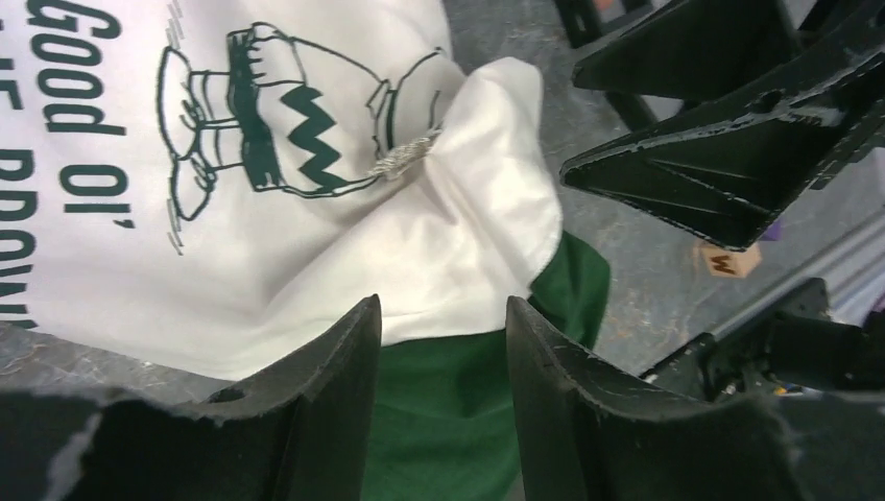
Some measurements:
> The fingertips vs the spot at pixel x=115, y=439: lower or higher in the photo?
higher
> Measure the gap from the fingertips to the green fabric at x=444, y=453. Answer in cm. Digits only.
17.0
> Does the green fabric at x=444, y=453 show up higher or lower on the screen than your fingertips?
lower
